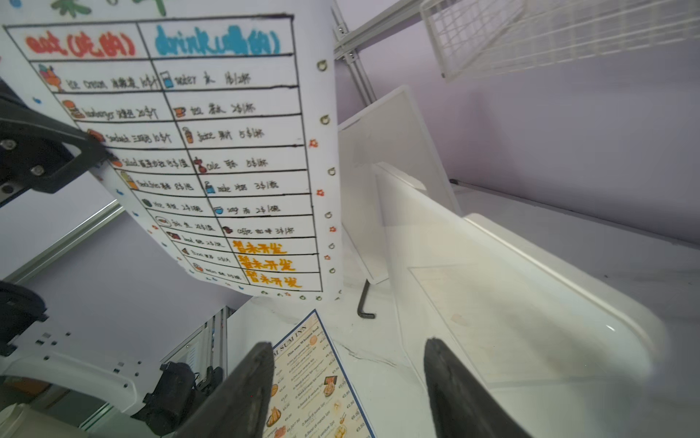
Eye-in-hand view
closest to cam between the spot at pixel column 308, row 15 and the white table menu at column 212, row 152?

The spot at pixel column 308, row 15.

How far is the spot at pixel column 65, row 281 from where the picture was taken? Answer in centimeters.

59.9 cm.

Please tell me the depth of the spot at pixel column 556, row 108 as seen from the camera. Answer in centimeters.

37.4 cm.

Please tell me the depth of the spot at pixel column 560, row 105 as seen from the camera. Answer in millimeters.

365 mm.

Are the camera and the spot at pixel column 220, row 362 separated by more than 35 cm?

Yes.

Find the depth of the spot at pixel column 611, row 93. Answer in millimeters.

313 mm.

